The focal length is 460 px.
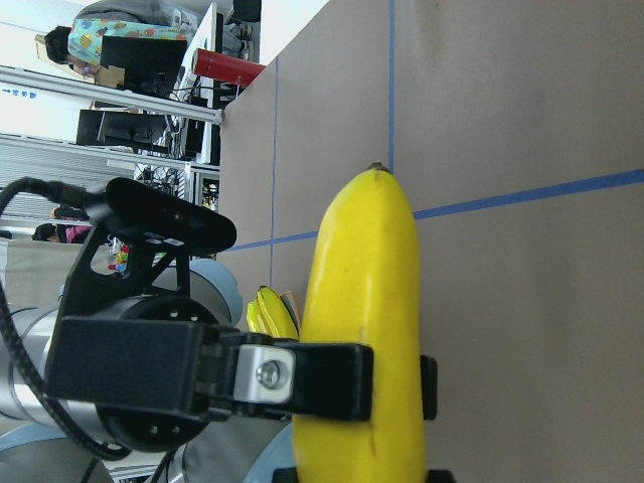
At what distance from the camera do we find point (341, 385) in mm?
127

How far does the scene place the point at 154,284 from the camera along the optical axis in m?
0.30

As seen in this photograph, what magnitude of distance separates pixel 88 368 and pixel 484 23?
1.639ft

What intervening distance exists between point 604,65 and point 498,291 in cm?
21.4

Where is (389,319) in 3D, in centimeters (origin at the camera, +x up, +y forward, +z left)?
(-2.5, 14.6, -2.1)

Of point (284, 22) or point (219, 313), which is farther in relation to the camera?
point (284, 22)

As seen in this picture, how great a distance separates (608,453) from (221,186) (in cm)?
112.4

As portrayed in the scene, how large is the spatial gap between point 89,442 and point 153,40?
77.23 inches

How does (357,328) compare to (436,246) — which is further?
(436,246)

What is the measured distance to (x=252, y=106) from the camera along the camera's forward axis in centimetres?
111.3

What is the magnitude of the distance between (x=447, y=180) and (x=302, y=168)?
381 mm

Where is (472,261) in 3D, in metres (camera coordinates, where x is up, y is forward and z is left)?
(-0.022, 0.483, -0.156)

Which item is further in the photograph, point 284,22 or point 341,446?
point 284,22

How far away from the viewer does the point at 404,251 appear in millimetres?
157

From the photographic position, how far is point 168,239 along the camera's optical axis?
0.833ft

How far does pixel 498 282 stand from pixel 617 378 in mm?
132

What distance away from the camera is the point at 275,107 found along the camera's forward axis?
38.72 inches

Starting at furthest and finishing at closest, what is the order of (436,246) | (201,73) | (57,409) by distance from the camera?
1. (201,73)
2. (436,246)
3. (57,409)

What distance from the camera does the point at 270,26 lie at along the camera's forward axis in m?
1.33

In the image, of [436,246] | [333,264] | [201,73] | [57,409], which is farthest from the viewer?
[201,73]

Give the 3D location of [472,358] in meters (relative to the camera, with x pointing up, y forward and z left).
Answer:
(-0.122, 0.475, -0.153)

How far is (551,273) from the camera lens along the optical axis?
40.3 cm

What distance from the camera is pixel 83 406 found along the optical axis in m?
0.19
